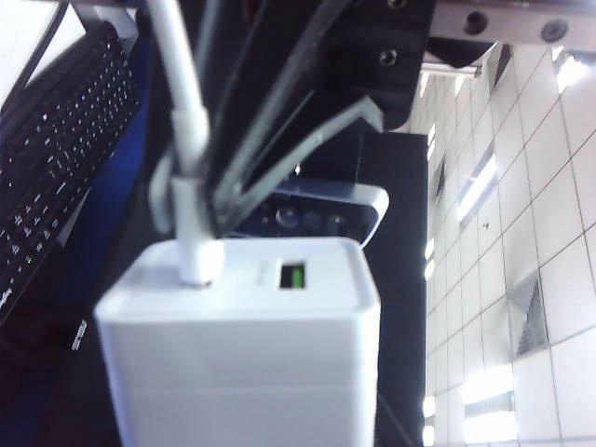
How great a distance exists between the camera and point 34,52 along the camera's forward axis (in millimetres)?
529

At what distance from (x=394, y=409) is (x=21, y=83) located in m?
0.56

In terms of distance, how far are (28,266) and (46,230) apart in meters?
0.05

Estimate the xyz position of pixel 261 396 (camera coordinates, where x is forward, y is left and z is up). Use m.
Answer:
(0.074, 0.007, -0.030)

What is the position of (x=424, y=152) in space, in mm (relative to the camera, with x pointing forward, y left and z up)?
(556, -158, 92)

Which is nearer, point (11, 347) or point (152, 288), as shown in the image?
point (152, 288)

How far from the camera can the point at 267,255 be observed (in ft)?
0.27

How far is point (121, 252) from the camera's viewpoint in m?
0.51

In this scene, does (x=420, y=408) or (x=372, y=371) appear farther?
(x=420, y=408)

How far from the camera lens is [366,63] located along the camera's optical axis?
0.375 feet

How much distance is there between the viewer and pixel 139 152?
2.404 feet

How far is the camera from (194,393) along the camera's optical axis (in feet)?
0.24

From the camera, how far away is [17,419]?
472 millimetres

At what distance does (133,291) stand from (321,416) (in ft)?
0.13

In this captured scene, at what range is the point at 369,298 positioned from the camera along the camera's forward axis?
7.4 centimetres

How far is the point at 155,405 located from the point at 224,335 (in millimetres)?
18

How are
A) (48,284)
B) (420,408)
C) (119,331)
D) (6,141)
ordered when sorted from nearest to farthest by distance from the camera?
(119,331) < (420,408) < (6,141) < (48,284)

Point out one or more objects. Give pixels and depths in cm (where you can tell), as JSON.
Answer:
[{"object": "plug", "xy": [200, 262], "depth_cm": 7.6}, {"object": "green-lined port", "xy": [293, 274], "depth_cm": 7.9}, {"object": "cable", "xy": [178, 93]}]
